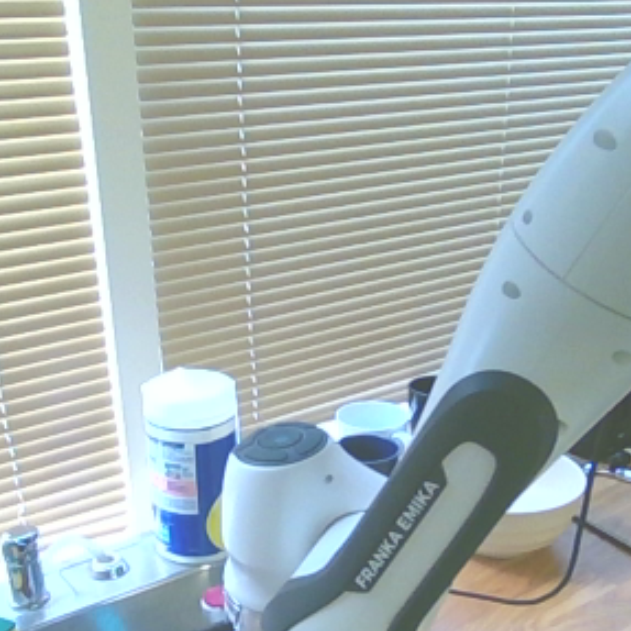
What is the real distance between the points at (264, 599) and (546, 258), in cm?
32.5
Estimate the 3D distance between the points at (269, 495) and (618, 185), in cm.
29.6
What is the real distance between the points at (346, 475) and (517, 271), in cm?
20.4
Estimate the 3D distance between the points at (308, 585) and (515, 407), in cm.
16.7
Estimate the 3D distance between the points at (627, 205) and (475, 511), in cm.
16.6
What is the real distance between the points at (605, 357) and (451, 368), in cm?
7.6
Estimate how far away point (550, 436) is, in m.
0.445
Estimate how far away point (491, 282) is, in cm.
46.6
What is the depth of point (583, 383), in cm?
44.3
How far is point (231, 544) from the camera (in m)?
0.645
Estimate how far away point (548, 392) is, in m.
0.443
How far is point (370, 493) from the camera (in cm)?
60.5
